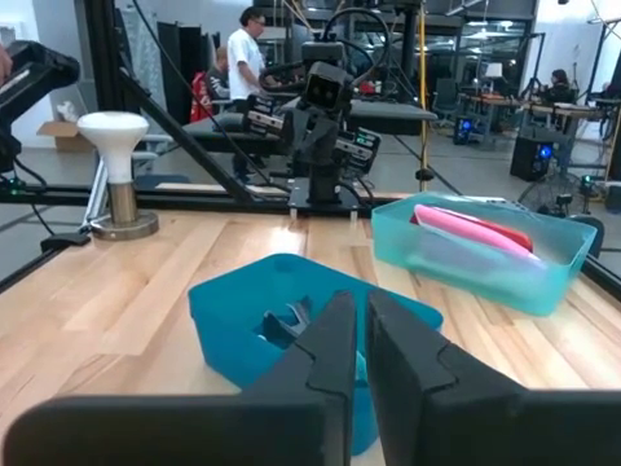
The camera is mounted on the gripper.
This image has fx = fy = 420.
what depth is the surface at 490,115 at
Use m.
approx. 5.111 meters
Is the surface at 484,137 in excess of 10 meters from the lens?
nope
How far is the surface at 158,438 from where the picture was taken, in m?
approx. 0.035 meters
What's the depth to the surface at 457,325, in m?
approx. 0.437 meters
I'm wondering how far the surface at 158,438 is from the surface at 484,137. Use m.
approx. 5.885 meters
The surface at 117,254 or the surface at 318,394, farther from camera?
the surface at 117,254
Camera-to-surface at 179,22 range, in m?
approx. 5.168 meters
